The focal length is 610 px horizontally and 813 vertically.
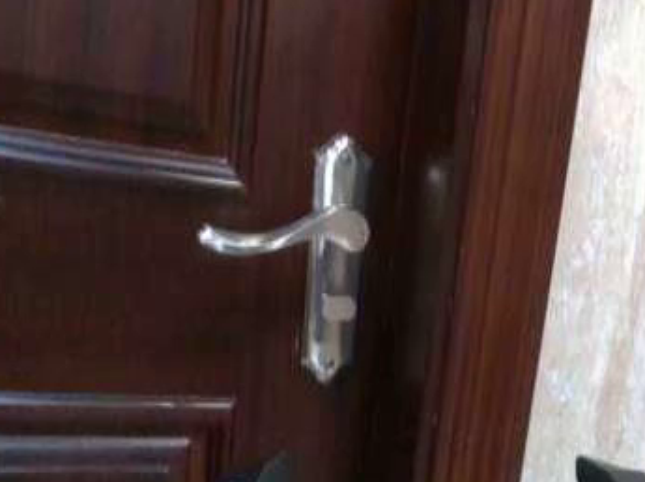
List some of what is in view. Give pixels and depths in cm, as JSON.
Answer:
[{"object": "door", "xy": [21, 189], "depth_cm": 44.8}]

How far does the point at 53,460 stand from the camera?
0.481 metres

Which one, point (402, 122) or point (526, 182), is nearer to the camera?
point (526, 182)

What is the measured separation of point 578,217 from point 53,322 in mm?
394

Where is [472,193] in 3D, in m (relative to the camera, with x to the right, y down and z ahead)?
(0.102, -0.024, 0.403)

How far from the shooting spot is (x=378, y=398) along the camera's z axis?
0.504 meters

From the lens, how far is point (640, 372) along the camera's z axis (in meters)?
0.474

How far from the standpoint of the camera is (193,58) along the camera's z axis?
0.453m

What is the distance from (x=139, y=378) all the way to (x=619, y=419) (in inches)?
15.29

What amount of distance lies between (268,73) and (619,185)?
0.905 feet

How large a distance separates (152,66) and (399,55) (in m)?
0.181

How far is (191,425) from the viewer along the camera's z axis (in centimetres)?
49.5

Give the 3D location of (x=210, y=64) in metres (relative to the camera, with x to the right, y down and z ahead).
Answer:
(-0.078, -0.095, 0.456)

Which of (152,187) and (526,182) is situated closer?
(526,182)

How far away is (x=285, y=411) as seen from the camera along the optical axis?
1.663ft

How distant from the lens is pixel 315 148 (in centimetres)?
47.8

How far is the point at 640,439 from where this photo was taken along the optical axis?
484 millimetres
